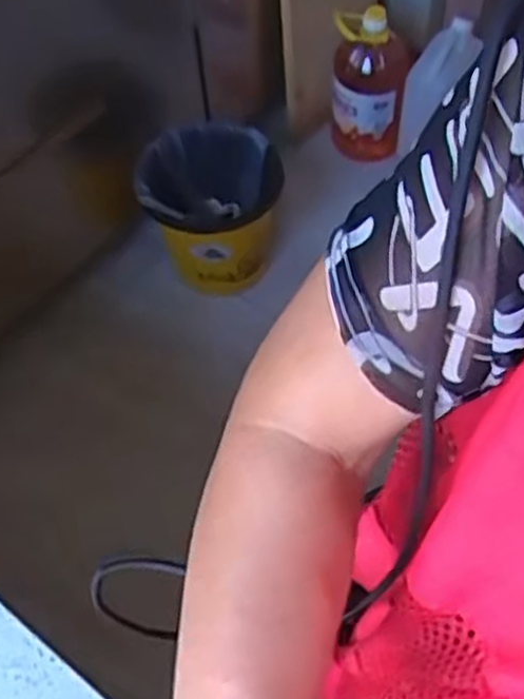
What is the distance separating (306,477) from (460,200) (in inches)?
4.99

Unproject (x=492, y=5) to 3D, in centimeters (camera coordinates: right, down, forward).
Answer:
(50.9, -75.8, 174.7)

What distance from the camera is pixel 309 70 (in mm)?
1769

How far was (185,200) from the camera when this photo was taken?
1547mm

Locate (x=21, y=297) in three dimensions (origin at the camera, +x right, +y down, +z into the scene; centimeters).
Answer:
(-43.0, -9.3, 147.4)

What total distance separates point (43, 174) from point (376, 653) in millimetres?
1160

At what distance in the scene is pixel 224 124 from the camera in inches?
62.04

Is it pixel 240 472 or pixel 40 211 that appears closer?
pixel 240 472

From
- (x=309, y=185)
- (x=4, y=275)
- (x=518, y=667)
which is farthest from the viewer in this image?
(x=309, y=185)

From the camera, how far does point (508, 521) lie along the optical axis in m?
0.29

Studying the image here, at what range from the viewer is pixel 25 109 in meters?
1.27

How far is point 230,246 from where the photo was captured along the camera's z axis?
57.43 inches

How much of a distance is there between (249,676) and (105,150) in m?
1.31

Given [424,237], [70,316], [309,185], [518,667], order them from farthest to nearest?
1. [309,185]
2. [70,316]
3. [518,667]
4. [424,237]

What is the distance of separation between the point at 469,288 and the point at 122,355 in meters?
1.38

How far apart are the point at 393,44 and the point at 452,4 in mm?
190

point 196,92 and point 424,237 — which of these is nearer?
point 424,237

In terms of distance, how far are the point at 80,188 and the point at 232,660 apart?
50.42 inches

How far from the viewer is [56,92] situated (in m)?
1.32

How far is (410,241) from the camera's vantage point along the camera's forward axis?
0.27m

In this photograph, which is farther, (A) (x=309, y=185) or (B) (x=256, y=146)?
(A) (x=309, y=185)

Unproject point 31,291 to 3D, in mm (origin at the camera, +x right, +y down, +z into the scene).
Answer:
(-418, -106, 1490)

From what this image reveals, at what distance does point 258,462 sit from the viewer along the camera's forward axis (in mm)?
321
